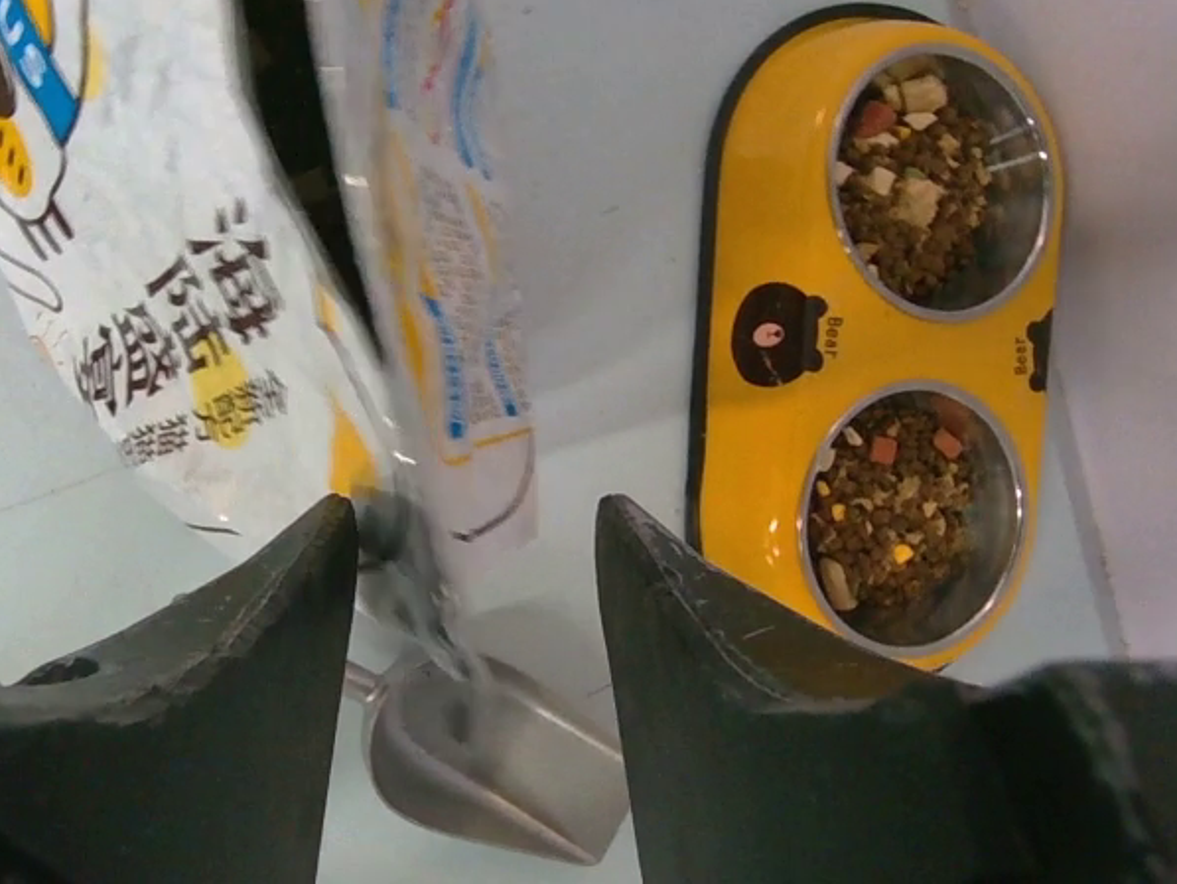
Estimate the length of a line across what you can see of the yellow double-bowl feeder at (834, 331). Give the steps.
Real size ≈ 18.4 cm
Edge pixels: (699, 320), (1048, 349)
Size in the image = √((1048 - 699)² + (349 - 320)²) = 350 px
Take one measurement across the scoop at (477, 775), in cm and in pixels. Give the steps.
Real size ≈ 8.5 cm
Edge pixels: (462, 838), (505, 666)
Size in the image = √((505 - 462)² + (838 - 666)²) = 177 px
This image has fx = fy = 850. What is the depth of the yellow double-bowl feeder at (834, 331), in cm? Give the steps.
Distance = focal length × real size / size in the image = 850 × 18.4 / 350 = 44.7 cm
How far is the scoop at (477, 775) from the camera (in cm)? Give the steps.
Distance = focal length × real size / size in the image = 850 × 8.5 / 177 = 40.8 cm
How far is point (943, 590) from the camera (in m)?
0.455
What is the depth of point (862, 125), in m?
0.433
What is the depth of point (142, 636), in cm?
8.8
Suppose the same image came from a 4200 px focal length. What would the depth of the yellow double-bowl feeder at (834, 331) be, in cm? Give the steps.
Distance = focal length × real size / size in the image = 4200 × 18.4 / 350 = 220.8 cm
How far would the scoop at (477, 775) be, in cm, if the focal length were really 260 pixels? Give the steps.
Distance = focal length × real size / size in the image = 260 × 8.5 / 177 = 12.5 cm
